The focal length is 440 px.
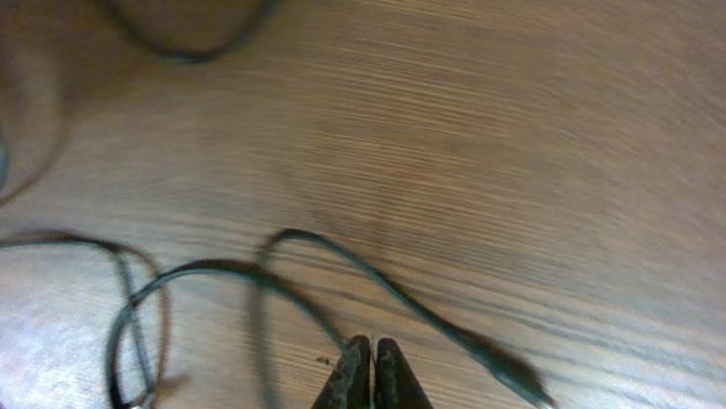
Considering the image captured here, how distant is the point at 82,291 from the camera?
223mm

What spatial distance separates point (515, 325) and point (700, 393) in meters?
0.08

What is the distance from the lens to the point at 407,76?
184 millimetres

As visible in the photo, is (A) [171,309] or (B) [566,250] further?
(A) [171,309]

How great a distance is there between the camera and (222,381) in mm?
215

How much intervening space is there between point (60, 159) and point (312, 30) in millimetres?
138

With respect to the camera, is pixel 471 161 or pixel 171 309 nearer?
pixel 471 161

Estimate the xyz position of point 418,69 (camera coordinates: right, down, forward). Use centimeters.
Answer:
(2.3, -5.6, 18.3)

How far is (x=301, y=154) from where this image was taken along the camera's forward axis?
0.642 ft

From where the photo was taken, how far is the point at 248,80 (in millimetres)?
196

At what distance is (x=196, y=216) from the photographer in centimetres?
20.7

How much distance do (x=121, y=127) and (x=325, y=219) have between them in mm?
106

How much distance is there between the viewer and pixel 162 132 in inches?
8.09

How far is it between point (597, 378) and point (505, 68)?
0.14 metres

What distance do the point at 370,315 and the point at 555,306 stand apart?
0.261ft

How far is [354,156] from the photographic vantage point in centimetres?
19.2

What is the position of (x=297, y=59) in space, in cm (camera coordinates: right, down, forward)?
(-2.8, -6.3, 19.1)

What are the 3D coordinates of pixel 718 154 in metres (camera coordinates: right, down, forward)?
(0.140, -0.020, 0.167)

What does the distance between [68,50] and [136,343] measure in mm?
144

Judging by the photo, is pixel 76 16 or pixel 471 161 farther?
pixel 76 16

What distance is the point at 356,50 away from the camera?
0.611 ft
